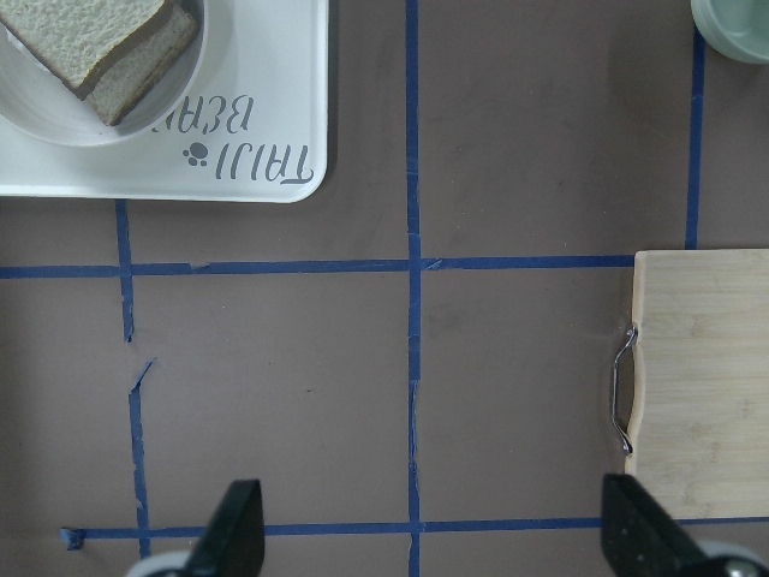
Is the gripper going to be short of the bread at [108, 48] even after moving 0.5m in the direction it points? No.
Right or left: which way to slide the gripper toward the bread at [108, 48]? Left.
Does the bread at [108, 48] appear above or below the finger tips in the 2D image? Above.
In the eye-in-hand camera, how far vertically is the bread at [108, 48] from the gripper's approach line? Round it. Up 0.20m.
